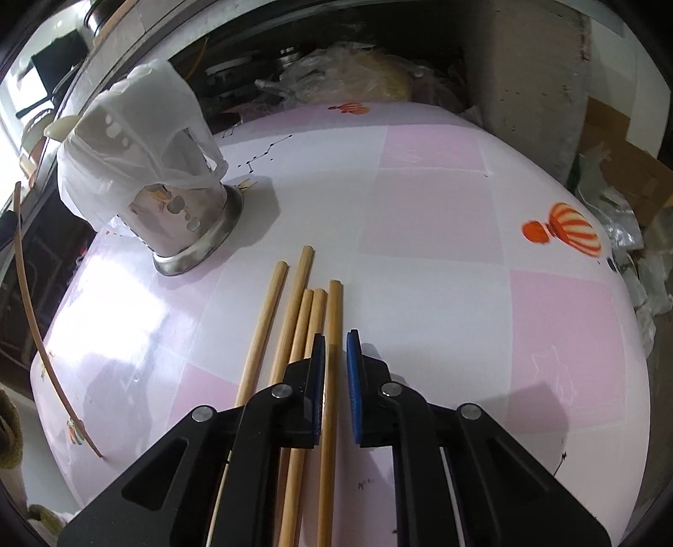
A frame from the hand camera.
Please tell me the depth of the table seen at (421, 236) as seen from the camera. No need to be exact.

I'd say 6 inches.

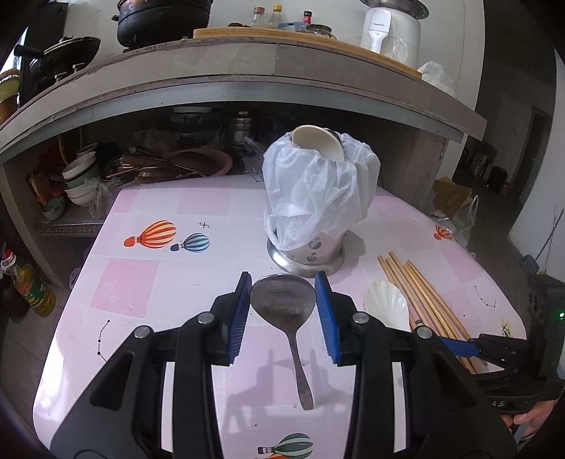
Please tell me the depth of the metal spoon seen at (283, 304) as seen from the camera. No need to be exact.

I'd say 5 inches.

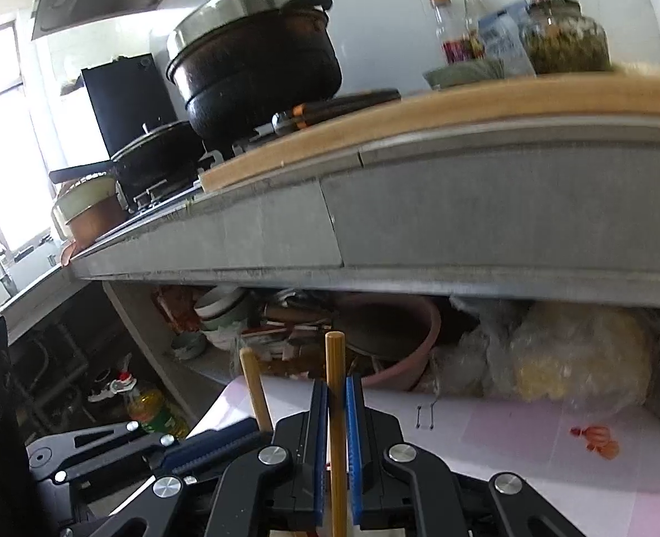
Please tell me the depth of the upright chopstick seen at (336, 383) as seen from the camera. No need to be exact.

I'd say 5 inches.

